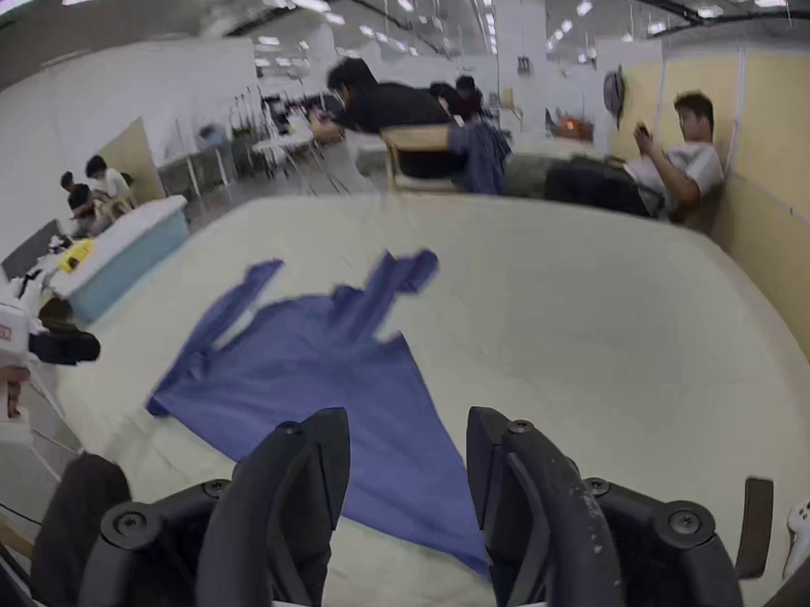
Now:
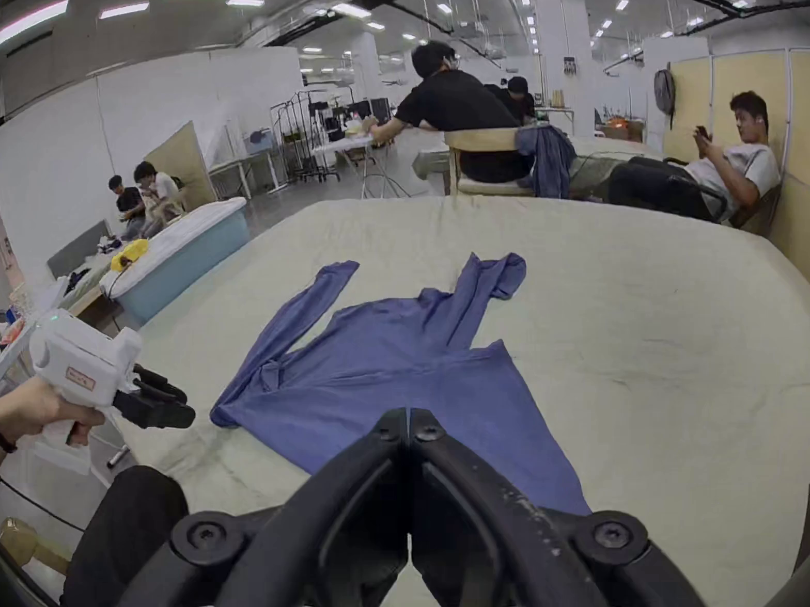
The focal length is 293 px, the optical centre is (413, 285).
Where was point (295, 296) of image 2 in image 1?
[224, 293]
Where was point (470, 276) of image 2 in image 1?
[381, 273]
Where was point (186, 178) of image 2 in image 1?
[135, 175]
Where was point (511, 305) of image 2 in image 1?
[418, 299]
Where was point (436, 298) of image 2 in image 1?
[348, 294]
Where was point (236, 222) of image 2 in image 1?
[177, 221]
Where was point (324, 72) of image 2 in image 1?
[279, 64]
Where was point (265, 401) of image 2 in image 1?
[192, 391]
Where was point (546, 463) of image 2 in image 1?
[435, 448]
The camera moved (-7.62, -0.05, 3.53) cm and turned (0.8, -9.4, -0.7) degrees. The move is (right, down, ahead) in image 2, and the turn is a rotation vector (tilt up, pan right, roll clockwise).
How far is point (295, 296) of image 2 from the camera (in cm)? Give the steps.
Same point in image 1: (224, 293)
Lens distortion: too large to triangulate
Depth: about 63.8 cm
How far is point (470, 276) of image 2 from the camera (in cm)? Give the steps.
Same point in image 1: (381, 273)
Lens distortion: small
Without the rotation = (381, 273) rotated by (-0.8, 9.4, 0.7) degrees = (429, 277)
Disparity in x = 429 - 470 = -41 px
Pixels from centre = 429 - 413 = 16 px
Depth = (focal length * move right - pixels from centre * move ahead) / disparity = (293 * (-7.62) - 16 * 3.53) / (-41) = (-2232.66 - 56.48) / (-41) = -2289.14 / (-41) = 55.8 cm
